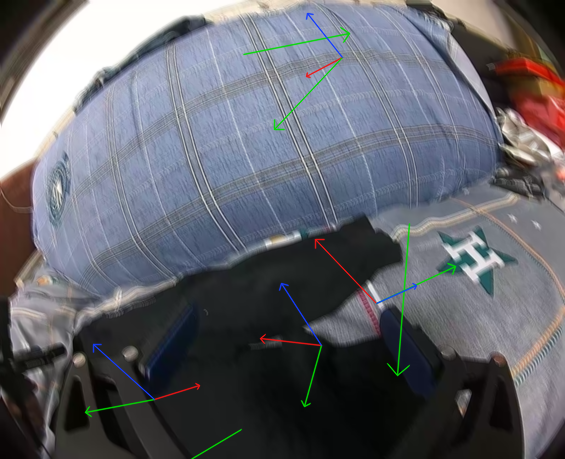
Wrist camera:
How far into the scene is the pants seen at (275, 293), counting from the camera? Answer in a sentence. From where the picture was taken, the pants seen at (275, 293) are about 20.7 cm away.
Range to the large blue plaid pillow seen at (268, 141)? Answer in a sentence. From where the picture was taken, the large blue plaid pillow seen at (268, 141) is about 29.0 cm away.
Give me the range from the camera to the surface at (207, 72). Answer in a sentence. The surface at (207, 72) lies at roughly 25.6 cm from the camera.
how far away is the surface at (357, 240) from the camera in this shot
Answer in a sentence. The range from the camera to the surface at (357, 240) is 24.0 cm.
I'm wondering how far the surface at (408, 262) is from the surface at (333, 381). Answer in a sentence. The Euclidean distance from the surface at (333, 381) to the surface at (408, 262) measures 14.1 cm.
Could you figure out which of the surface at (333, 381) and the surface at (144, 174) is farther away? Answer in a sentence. Checking the surface at (333, 381) against the surface at (144, 174), the farther from the camera turns out to be the surface at (144, 174).
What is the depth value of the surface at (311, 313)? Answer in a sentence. In this image, the depth of the surface at (311, 313) is roughly 18.5 cm.
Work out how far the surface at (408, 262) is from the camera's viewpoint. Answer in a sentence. Judging by eye, the surface at (408, 262) is 20.1 cm from the camera.
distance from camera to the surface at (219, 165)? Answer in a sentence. The estimated depth of the surface at (219, 165) from the camera is 29.7 cm.
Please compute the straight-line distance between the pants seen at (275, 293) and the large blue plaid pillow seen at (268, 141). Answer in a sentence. A straight line from the pants seen at (275, 293) to the large blue plaid pillow seen at (268, 141) would be 21.3 cm long.
